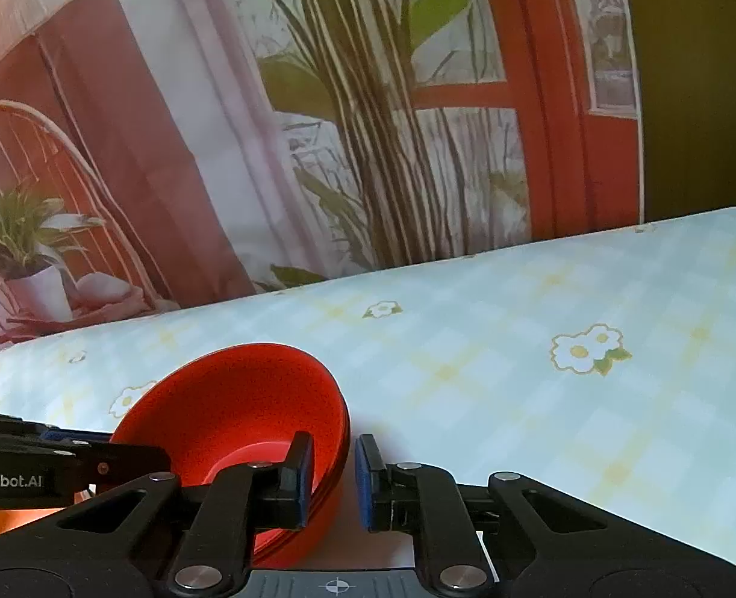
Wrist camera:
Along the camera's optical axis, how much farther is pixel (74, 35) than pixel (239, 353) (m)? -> Pixel (74, 35) is 0.11 metres farther back.
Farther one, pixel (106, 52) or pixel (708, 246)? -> pixel (106, 52)
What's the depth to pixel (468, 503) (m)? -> It's about 0.08 metres away.
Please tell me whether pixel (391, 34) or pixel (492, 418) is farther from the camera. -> Farther: pixel (391, 34)
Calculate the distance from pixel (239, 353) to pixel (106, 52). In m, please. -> I get 0.33 metres.
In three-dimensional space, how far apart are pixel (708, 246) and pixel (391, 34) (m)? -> Around 0.29 metres, point to point.
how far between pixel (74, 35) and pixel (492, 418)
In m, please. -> Straight line: 0.47 metres.
